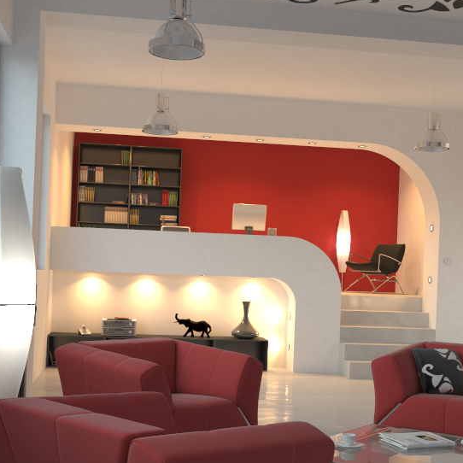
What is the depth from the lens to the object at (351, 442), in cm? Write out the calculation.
Edges: (334, 446), (363, 444)
Actual size across the line of sight ≈ 16.7 cm
Size in pixels = √((363 − 334)² + (446 − 444)²) = 29 px
Focal length ≈ 760 px
Depth = focal length × actual size / size in pixels = 760 × 16.7 / 29 = 437.7 cm
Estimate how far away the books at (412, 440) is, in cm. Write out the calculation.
Edges: (382, 441), (449, 439)
Actual size across the line of sight ≈ 40.2 cm
Size in pixels = √((449 − 382)² + (441 − 439)²) = 67 px
Depth = focal length × actual size / size in pixels = 760 × 40.2 / 67 = 456.0 cm
